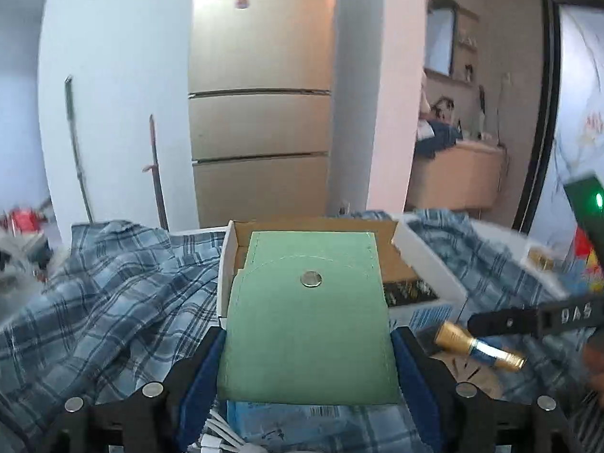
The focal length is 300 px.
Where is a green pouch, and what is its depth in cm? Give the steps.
Position in the image: (310, 324)
Edges: (226, 317), (388, 319)
Apparent span = √((388 - 226)² + (319 - 317)²) = 162 px
Real span ≈ 6.9 cm
Distance = focal length × real span / apparent span = 300 × 6.9 / 162 = 12.8 cm
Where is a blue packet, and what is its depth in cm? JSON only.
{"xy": [291, 419], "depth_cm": 16.8}
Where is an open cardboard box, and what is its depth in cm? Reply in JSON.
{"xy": [420, 257], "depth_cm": 36.2}
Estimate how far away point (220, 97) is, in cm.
88.9
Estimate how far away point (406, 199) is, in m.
1.47
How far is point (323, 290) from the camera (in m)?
0.13
